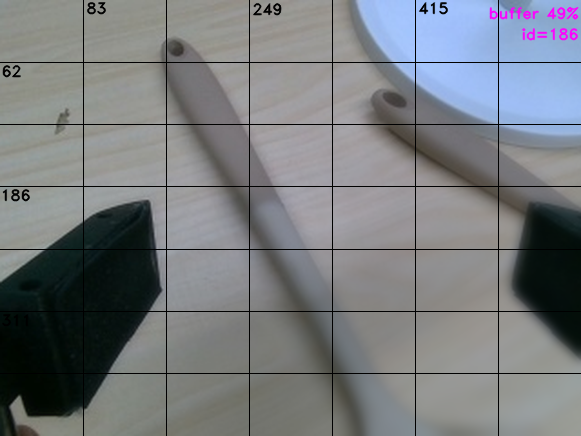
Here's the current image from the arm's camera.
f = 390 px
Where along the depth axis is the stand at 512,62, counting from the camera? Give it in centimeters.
The stand at 512,62 is at a depth of 22.6 cm.

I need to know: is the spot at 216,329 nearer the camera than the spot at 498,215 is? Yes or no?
Yes

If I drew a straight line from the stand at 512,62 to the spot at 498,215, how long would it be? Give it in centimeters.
The Euclidean distance from the stand at 512,62 to the spot at 498,215 measures 9.8 cm.

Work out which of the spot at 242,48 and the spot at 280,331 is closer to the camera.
Between the spot at 242,48 and the spot at 280,331, the lens is nearest to the spot at 280,331.

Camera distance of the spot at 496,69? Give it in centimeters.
In camera coordinates, the spot at 496,69 has a depth of 22.3 cm.

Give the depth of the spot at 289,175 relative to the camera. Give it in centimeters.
In camera coordinates, the spot at 289,175 has a depth of 20.0 cm.

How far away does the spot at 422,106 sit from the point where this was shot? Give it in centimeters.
Measured from the camera, the spot at 422,106 is 20.3 cm away.

